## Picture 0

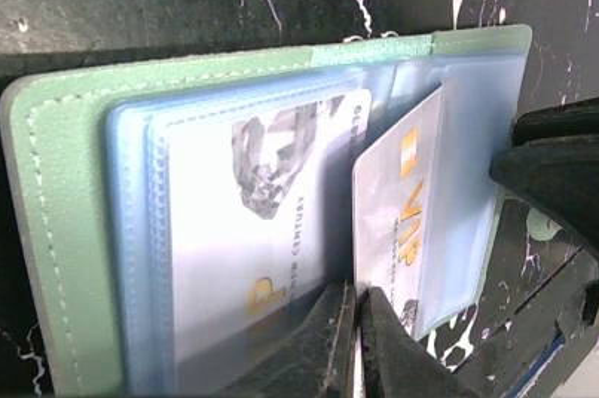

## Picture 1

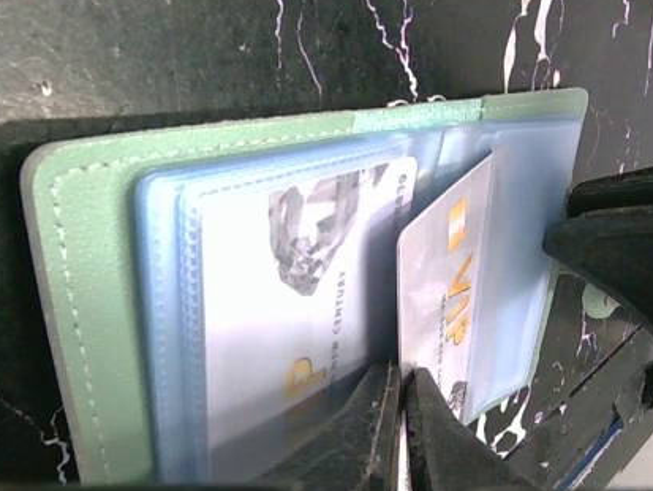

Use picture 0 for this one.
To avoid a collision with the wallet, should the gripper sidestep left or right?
right

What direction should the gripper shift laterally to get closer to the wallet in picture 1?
left

